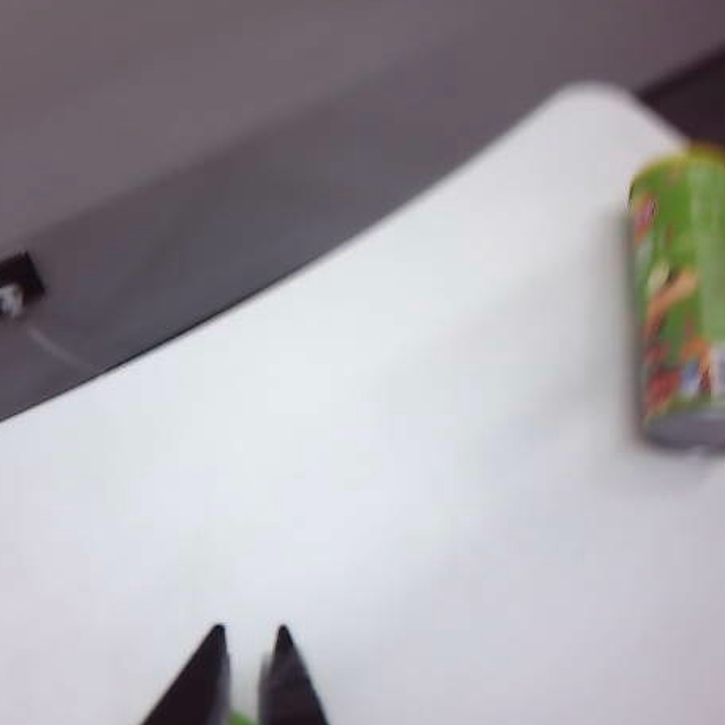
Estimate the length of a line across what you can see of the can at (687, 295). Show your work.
Real size ≈ 20.6 cm
Endpoints: (669, 156), (708, 448)
Apparent size = sqrt((708 - 669)^2 + (448 - 156)^2) = 295 px
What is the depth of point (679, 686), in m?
0.399
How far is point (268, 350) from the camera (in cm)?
48.0
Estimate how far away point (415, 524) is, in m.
0.432
